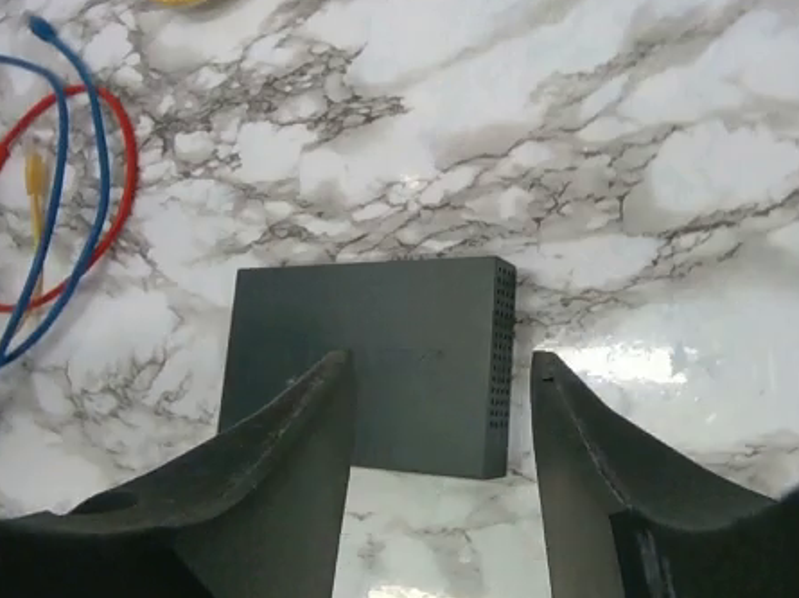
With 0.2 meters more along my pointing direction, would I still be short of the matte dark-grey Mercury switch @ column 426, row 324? no
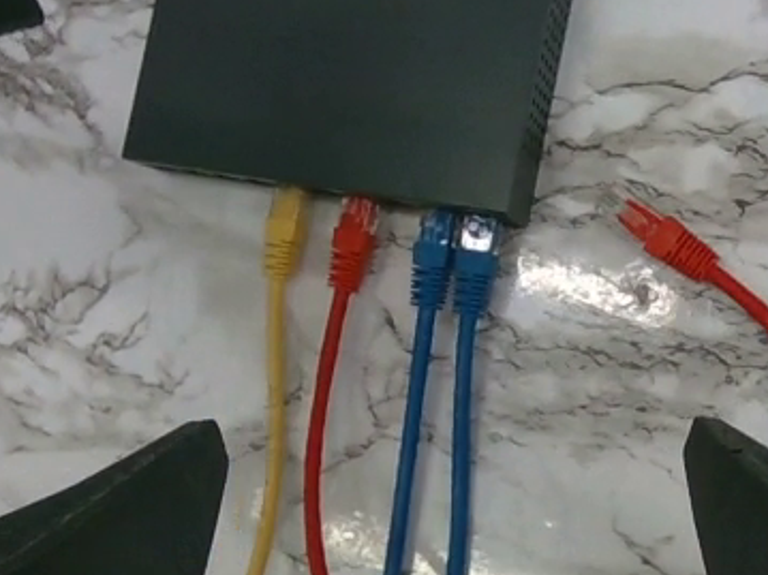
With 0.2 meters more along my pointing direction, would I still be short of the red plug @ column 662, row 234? no
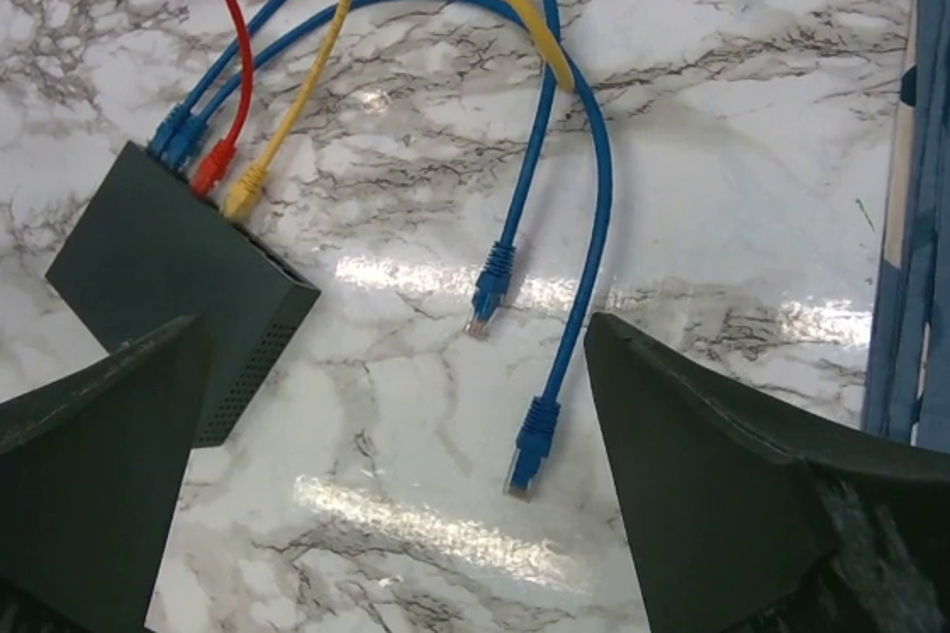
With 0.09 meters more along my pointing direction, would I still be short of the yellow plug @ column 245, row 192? yes
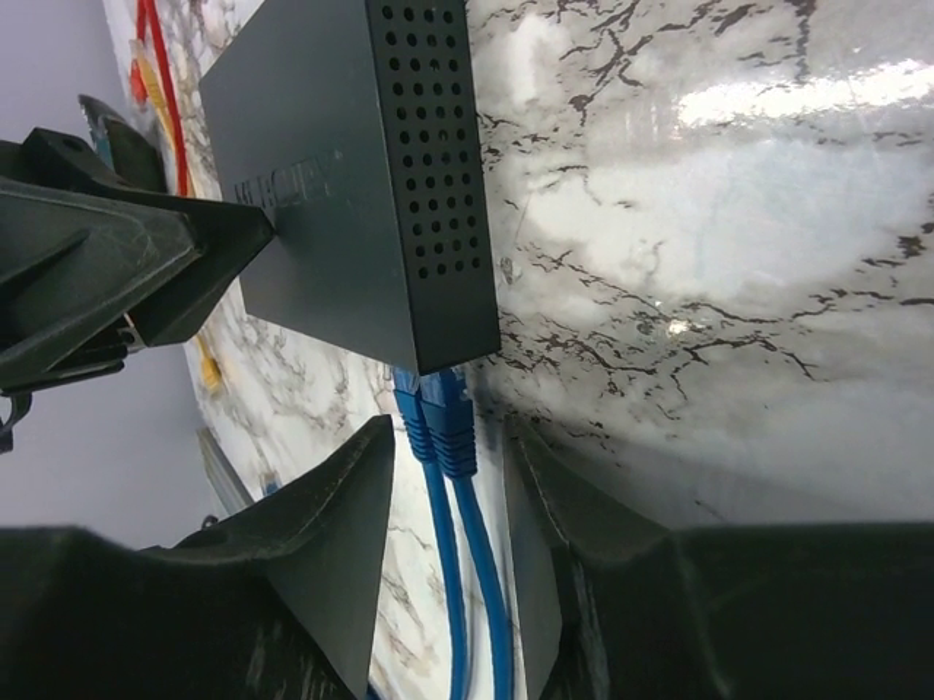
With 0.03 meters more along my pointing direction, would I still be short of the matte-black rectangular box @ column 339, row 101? yes
